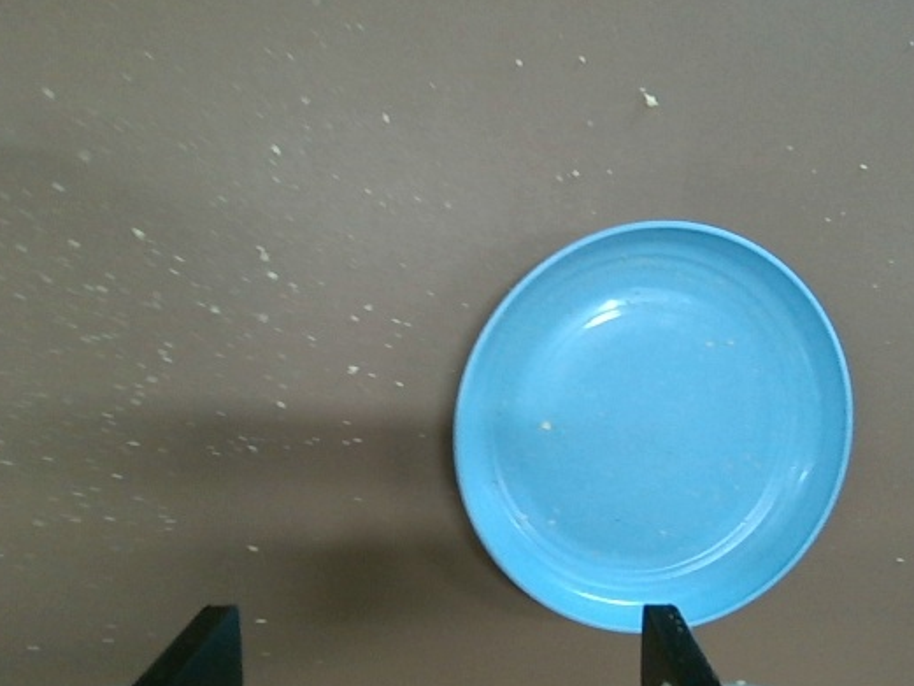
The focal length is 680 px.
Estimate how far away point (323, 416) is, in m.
0.320
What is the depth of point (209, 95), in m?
0.298
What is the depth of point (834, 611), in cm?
37.6
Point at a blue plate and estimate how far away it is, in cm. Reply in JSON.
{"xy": [653, 420], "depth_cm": 33.9}
